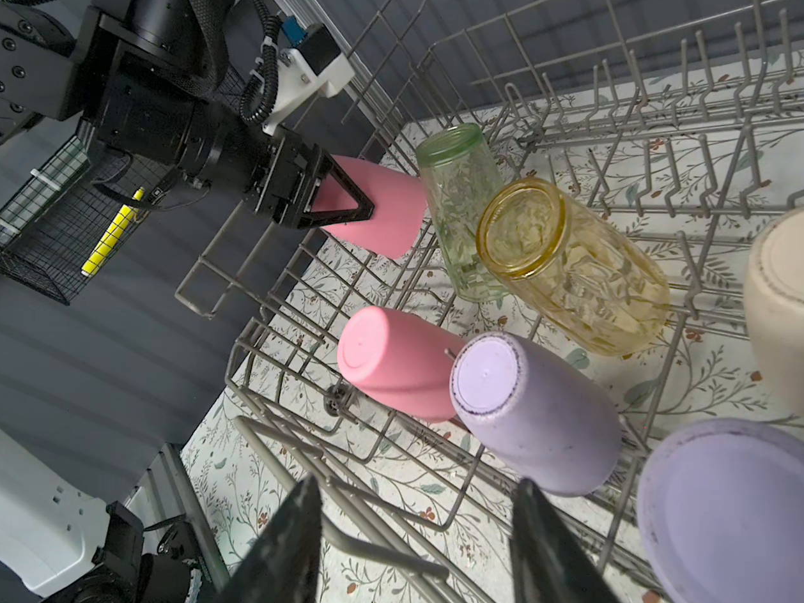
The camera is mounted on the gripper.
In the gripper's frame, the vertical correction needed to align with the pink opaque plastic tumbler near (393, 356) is 12.4 centimeters down.
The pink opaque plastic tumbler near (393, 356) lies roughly 23.4 centimeters from the fingertips.
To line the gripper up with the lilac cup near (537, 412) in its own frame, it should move 6.7 centimeters right and 8.6 centimeters down.
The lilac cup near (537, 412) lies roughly 15.3 centimeters from the fingertips.
